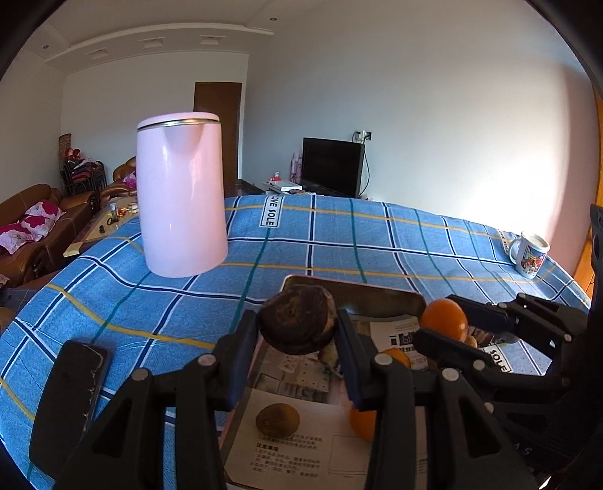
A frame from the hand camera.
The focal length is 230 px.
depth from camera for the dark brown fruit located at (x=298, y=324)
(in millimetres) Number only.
104
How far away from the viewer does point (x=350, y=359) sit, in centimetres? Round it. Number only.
8
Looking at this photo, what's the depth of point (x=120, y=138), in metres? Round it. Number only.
2.62
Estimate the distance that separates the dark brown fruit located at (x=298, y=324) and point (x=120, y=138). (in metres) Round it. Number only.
4.33
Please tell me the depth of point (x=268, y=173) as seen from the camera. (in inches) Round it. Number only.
126
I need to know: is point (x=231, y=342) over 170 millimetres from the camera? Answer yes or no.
no
